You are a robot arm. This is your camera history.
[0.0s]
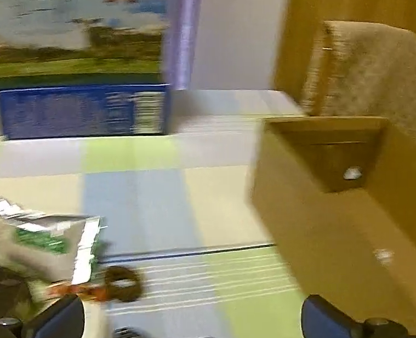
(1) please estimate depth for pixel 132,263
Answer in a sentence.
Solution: The distance from the camera to pixel 132,263 is 17.5 inches.
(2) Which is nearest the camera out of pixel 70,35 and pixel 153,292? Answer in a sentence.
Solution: Looking at pixel 70,35 and pixel 153,292, what sits nearer the lens is pixel 153,292.
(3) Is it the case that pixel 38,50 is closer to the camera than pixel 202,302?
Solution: No.
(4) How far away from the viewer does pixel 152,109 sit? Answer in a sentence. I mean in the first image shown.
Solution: Pixel 152,109 has a depth from the camera of 25.6 inches.
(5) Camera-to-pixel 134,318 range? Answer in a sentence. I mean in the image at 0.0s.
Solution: Measured from the camera, pixel 134,318 is 15.1 inches away.
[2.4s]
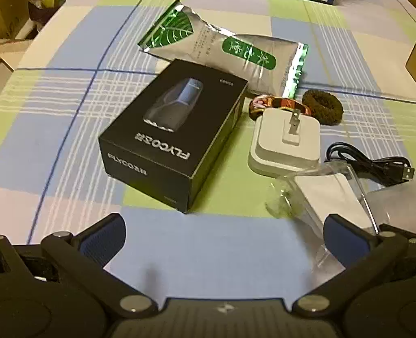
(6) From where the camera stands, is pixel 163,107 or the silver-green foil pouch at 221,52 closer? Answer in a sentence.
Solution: For pixel 163,107 versus the silver-green foil pouch at 221,52, closer to the camera is pixel 163,107.
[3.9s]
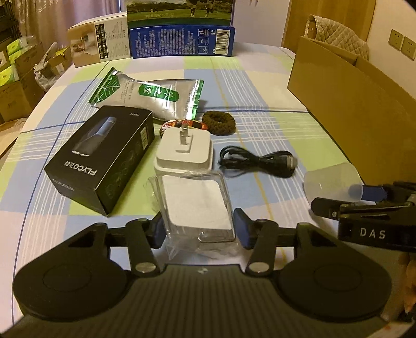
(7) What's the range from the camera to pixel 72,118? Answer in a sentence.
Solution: The range from the camera to pixel 72,118 is 10.9 inches.
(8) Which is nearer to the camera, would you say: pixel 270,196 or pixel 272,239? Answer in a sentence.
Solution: From the camera's viewpoint, the closer of pixel 270,196 and pixel 272,239 is pixel 272,239.
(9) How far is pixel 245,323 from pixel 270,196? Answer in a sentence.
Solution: distance from pixel 245,323 to pixel 270,196 is roughly 7.0 inches
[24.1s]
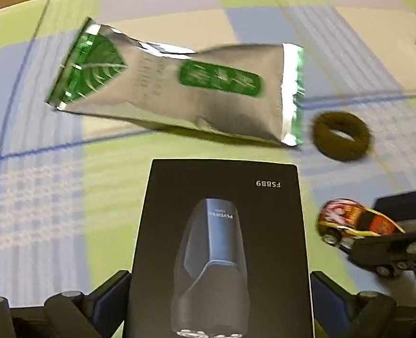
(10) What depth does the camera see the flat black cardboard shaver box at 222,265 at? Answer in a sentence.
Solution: By my estimate, the flat black cardboard shaver box at 222,265 is 5.4 inches from the camera.
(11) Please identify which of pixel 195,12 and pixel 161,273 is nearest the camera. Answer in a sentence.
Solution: Of the two, pixel 195,12 and pixel 161,273, the one nearest the camera is pixel 161,273.
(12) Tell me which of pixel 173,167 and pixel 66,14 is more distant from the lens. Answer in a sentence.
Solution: Of pixel 173,167 and pixel 66,14, the one farther from the camera is pixel 66,14.
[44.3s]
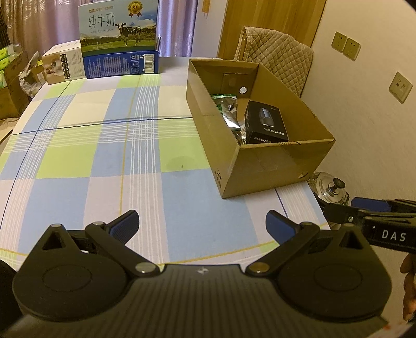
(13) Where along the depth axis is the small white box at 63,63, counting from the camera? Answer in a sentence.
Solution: The distance between the lens and the small white box at 63,63 is 19.7 inches.
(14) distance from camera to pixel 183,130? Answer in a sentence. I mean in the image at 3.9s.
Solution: Pixel 183,130 lies at roughly 8.1 inches from the camera.
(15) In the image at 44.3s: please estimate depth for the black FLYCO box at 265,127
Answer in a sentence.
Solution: The black FLYCO box at 265,127 has a depth from the camera of 14.6 inches.
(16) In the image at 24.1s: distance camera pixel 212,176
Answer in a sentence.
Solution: The distance from the camera to pixel 212,176 is 6.5 inches.
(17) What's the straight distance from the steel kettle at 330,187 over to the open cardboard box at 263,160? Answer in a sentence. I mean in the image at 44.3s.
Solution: Taking depth into account, the steel kettle at 330,187 and the open cardboard box at 263,160 are 19.1 inches apart.
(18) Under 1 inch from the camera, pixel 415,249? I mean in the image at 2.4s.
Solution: No.
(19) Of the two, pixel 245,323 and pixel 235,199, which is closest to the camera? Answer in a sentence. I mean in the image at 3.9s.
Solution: Looking at pixel 245,323 and pixel 235,199, what sits nearer the lens is pixel 245,323.
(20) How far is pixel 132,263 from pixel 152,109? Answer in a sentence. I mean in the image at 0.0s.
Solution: Taking depth into account, pixel 132,263 and pixel 152,109 are 11.4 inches apart.
